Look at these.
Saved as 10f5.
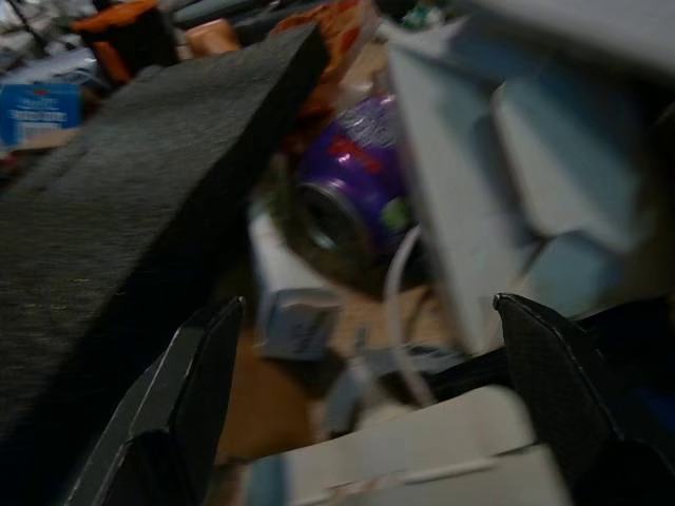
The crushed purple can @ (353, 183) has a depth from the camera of 18.1 cm.
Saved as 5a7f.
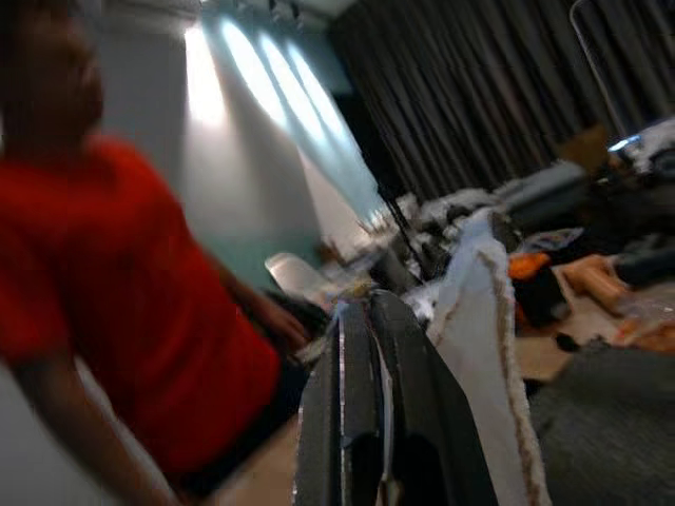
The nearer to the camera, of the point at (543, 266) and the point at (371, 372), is the point at (371, 372).
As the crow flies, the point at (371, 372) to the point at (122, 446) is 69.2 cm.
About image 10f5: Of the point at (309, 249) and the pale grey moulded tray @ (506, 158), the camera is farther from the point at (309, 249).
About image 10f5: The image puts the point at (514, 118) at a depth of 11.7 cm.
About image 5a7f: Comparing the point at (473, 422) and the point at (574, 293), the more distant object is the point at (574, 293).
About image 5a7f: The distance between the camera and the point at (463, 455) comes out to 6.4 cm.
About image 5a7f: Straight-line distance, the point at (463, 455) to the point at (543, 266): 54.5 cm.
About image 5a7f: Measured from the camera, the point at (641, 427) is 25.4 cm away.
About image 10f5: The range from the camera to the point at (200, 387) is 7.7 cm.
